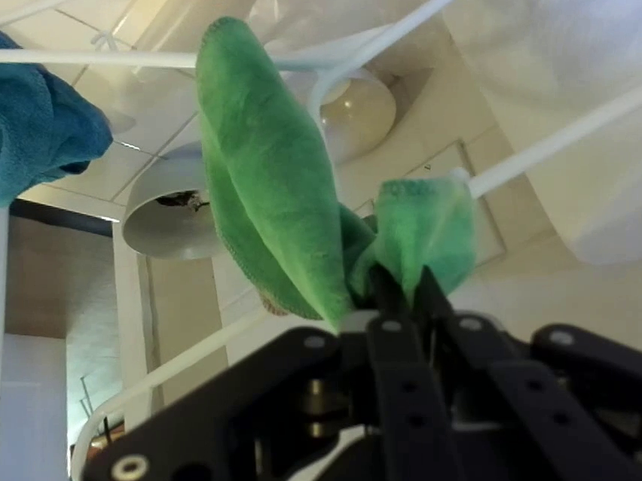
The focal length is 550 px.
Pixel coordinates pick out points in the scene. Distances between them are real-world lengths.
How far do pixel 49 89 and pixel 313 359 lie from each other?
1.501 feet

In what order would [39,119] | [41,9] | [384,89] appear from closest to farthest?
[41,9], [39,119], [384,89]

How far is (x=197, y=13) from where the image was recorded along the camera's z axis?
0.452 metres

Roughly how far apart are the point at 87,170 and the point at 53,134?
11.9 centimetres

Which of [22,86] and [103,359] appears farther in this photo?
[103,359]

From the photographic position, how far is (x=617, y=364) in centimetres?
11.2

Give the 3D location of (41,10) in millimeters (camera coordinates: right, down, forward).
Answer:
(-216, -178, 419)

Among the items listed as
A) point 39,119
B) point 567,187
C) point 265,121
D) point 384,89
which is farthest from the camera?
point 384,89

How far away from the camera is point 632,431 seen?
11.1cm

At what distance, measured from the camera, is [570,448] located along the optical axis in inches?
3.24

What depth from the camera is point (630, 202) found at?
0.275 m

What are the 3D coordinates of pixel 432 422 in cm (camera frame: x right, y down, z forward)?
(1.8, 2.9, 8.9)

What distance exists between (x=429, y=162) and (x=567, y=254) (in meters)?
0.165

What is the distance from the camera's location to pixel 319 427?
0.123 m

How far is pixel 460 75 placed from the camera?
1.742 feet

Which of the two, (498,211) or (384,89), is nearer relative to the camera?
(498,211)

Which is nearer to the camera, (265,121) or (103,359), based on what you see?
(265,121)

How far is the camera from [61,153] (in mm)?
500

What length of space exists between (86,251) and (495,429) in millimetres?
2753

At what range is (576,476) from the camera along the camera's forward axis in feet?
0.249

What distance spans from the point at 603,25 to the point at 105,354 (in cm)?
397.6

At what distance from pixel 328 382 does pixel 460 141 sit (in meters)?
0.439

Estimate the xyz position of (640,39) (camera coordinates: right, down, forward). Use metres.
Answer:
(0.151, -0.095, 0.265)
